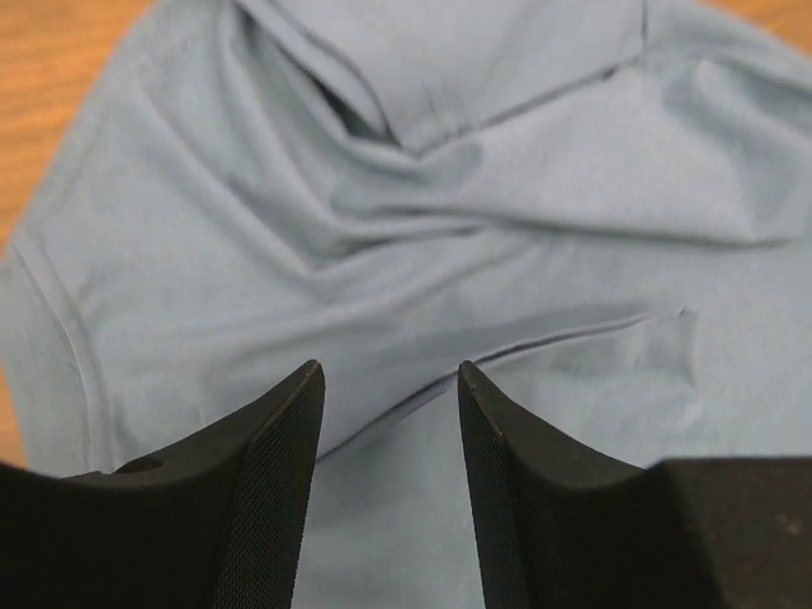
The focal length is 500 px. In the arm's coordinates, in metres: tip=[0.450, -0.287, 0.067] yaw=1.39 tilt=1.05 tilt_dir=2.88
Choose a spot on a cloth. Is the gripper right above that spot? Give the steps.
Cloth: at (553, 193)
Spot straight below the gripper: (379, 377)
Error right in the picture ~ 0.068 m
Error up in the picture ~ 0.071 m
Picture right, in the arm's axes = (cos(yaw), sin(yaw)) = (cos(1.39), sin(1.39)) = (0.180, 0.984)
Picture up, in the arm's axes = (-sin(yaw), cos(yaw)) = (-0.984, 0.180)
Move = error right * picture right + error up * picture up = 0.068 * (0.180, 0.984) + 0.071 * (-0.984, 0.180) = (-0.058, 0.080) m
Target = tip + move = (0.450, -0.287) + (-0.058, 0.080) = (0.392, -0.207) m
Distance to move = sqrt((-0.058)**2 + 0.080**2) = 0.099 m
Lined up (within 0.02 m)? 0.099 >= 0.02, so no
